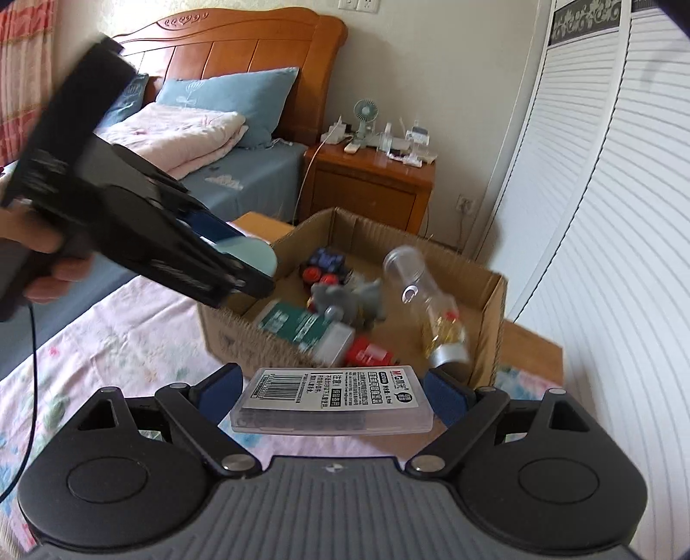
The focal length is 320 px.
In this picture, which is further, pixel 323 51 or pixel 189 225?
pixel 323 51

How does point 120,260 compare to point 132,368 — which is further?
point 132,368

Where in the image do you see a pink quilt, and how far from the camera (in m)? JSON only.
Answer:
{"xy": [121, 340], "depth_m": 0.296}

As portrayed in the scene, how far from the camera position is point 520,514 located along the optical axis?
3.9 cm

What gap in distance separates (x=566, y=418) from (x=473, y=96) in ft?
4.797

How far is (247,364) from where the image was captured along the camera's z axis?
272mm

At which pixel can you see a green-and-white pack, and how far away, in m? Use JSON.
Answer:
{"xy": [302, 330], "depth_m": 0.276}

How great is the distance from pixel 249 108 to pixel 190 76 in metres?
0.549

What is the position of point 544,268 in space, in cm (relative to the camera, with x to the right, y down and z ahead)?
(50.9, -6.7, 65.6)

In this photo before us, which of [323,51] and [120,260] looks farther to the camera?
[323,51]

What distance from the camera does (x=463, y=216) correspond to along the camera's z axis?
1443 mm

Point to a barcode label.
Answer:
[332,399]

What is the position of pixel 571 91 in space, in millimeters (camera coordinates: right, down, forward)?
(705, -607, 605)

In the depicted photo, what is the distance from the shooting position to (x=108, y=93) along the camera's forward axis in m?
0.084

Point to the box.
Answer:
(492, 328)

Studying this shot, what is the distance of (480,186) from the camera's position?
1328mm

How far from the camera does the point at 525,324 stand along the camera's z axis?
0.690 m

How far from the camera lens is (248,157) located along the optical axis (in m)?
1.022

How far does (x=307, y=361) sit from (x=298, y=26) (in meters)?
1.436

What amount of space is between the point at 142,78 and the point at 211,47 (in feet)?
1.462

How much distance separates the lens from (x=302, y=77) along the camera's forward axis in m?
1.091
